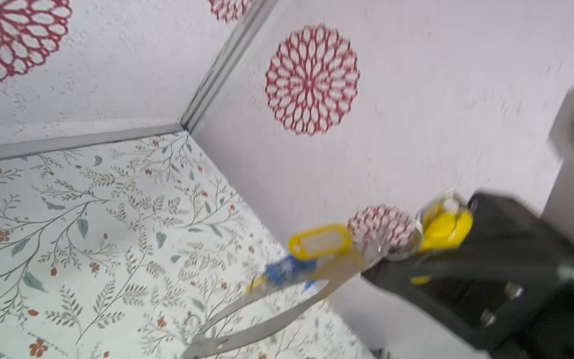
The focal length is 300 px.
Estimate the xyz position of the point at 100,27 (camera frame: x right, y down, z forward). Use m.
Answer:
(-0.268, -0.204, 0.410)

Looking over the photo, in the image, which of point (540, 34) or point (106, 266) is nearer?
point (106, 266)

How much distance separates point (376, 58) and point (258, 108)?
0.894ft

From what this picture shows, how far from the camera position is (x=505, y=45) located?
0.572m

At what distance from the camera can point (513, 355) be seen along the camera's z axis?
170 mm

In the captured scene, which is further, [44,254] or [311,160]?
[311,160]

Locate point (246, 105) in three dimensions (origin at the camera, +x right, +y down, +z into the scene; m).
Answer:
(-0.107, -0.169, 0.743)

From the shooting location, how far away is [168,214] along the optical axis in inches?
20.16

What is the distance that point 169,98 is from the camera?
2.180 feet

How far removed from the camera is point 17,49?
337 millimetres

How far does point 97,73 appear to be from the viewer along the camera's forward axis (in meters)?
0.459

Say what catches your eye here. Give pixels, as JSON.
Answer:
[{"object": "blue key", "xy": [280, 272]}, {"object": "keyring", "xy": [263, 334]}]

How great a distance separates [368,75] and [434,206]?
1.748 ft

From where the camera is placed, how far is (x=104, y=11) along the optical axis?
39.8cm

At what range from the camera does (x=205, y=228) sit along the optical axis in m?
0.554

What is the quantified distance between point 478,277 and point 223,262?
44.1 cm

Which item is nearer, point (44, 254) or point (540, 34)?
point (44, 254)

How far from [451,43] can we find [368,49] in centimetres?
14.0
